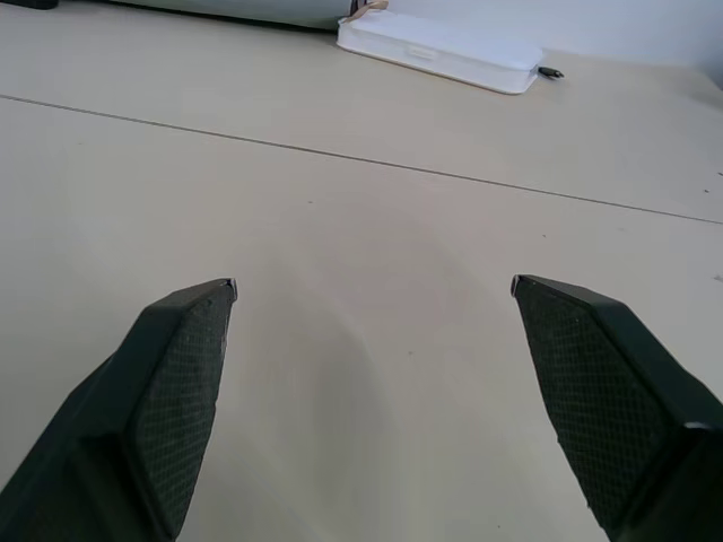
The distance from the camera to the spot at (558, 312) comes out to 8cm.
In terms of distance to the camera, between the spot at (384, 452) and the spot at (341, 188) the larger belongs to the spot at (341, 188).
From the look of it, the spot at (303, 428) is 13cm from the camera.
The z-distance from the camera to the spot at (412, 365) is 15cm.
